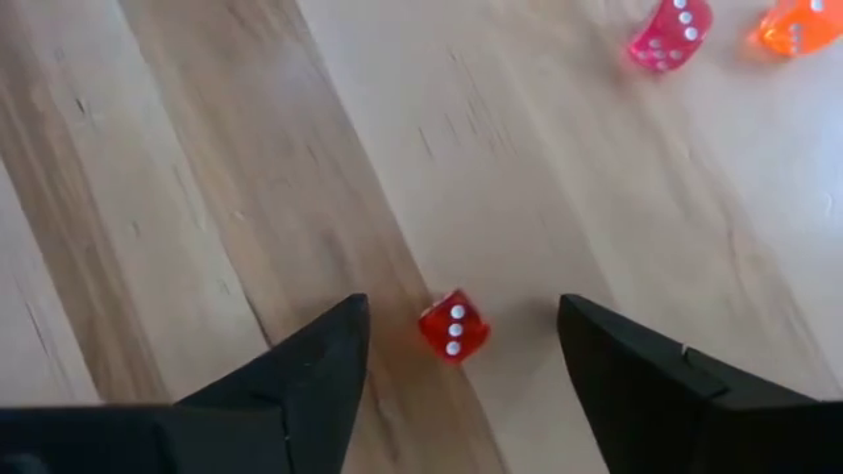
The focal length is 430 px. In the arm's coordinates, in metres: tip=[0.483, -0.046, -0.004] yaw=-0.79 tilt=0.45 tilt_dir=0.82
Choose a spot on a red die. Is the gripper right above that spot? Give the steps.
Red die: pixel (453, 327)
Spot straight below the gripper: (472, 309)
Error right in the image: about -0.005 m
Error up in the image: about -0.004 m
Image right, in the arm's axes = (cos(yaw), sin(yaw)) = (cos(-0.79), sin(-0.79)) = (0.704, -0.710)
Image up, in the arm's axes = (-sin(yaw), cos(yaw)) = (0.710, 0.704)
Move = error right * image right + error up * image up = -0.005 * (0.704, -0.710) + (-0.004) * (0.710, 0.704) = (-0.006, 0.001) m
Goal = tip + move = (0.483, -0.046) + (-0.006, 0.001) = (0.477, -0.045) m
Distance to move = sqrt((-0.006)^2 + 0.001^2) = 0.006 m
Lined up (within 0.02 m)? 0.006 < 0.02, so yes
